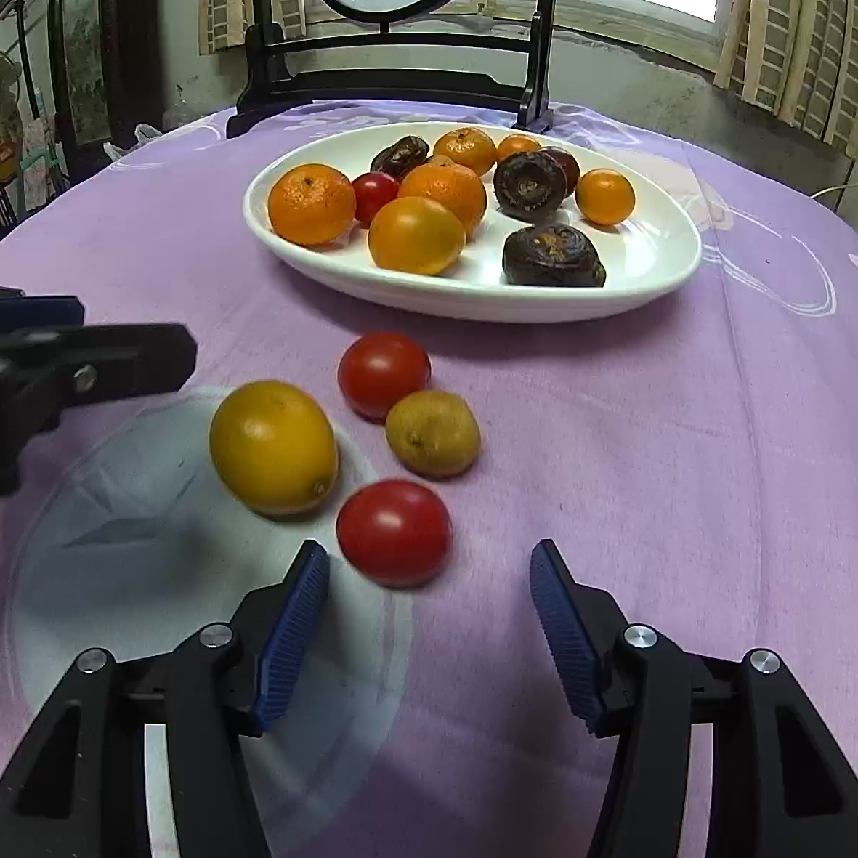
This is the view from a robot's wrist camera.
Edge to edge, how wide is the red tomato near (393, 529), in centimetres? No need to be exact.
Around 3 centimetres.
